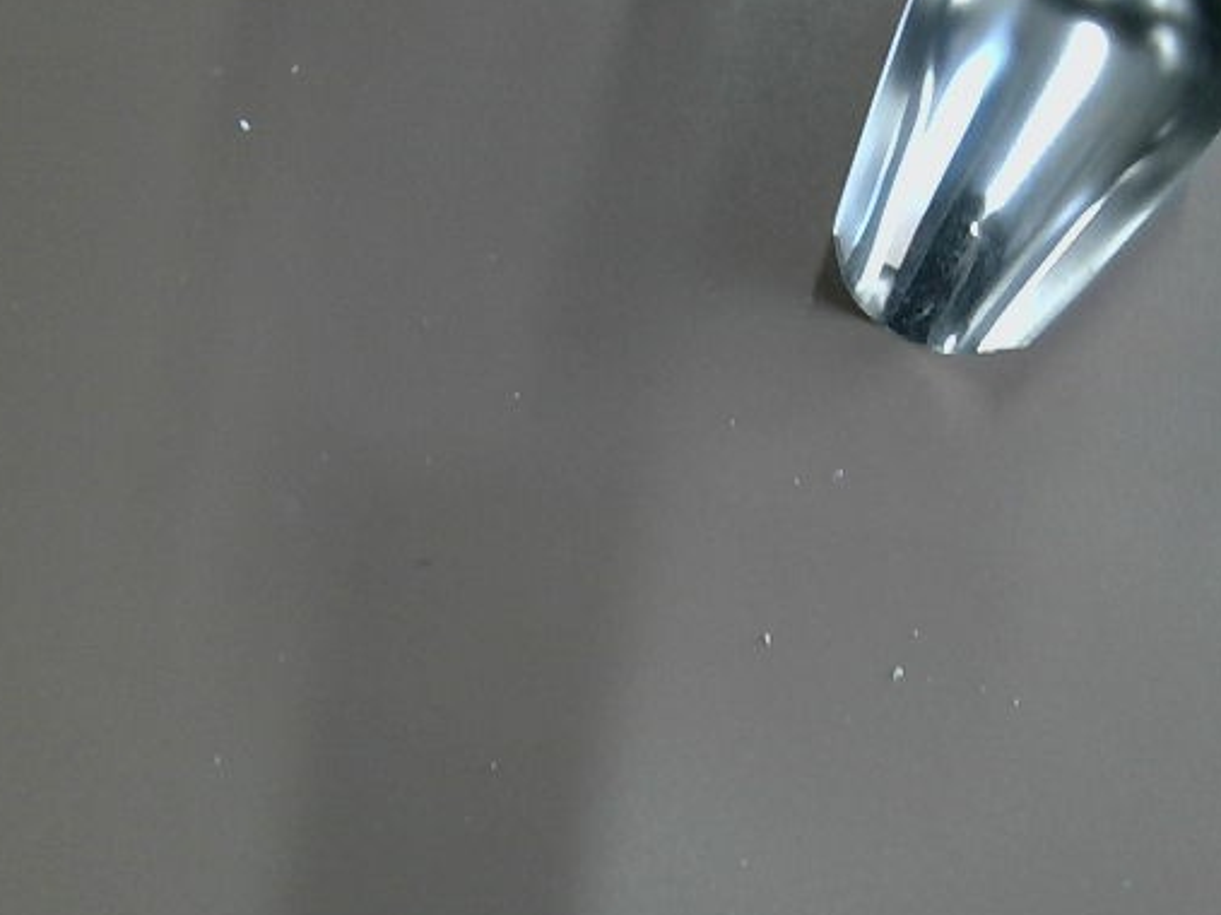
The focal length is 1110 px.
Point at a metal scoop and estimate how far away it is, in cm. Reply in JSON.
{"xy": [1089, 20], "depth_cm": 32.1}
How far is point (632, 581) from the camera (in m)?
0.336
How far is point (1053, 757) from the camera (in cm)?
33.4
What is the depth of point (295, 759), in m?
0.334
